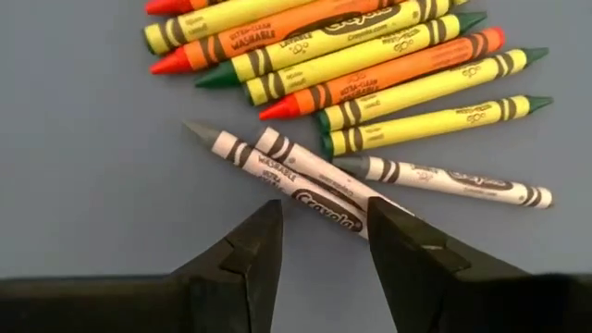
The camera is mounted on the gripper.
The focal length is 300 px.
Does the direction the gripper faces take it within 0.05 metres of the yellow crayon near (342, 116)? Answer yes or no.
Yes.
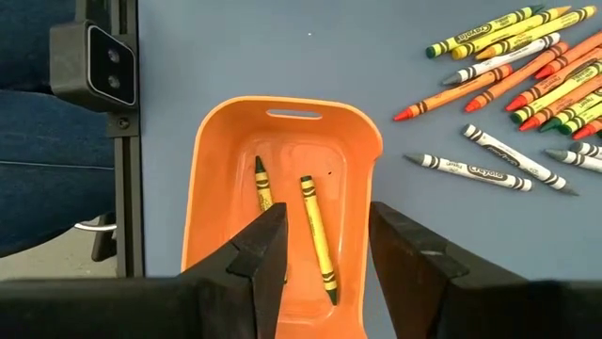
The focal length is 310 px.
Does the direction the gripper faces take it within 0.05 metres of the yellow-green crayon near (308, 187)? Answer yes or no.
Yes.
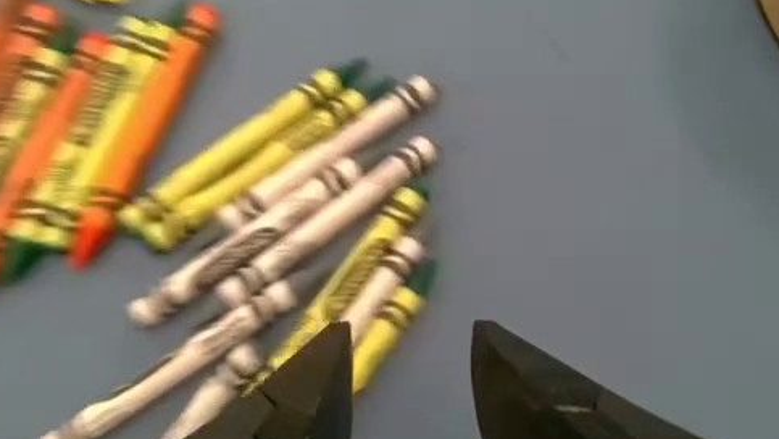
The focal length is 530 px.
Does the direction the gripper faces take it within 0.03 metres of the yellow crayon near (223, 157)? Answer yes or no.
No.
